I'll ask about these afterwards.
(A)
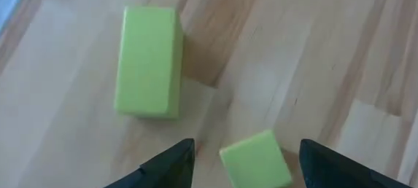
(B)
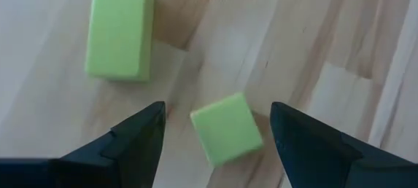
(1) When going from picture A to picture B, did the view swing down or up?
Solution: Down.
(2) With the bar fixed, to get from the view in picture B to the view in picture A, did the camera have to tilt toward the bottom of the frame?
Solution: No.
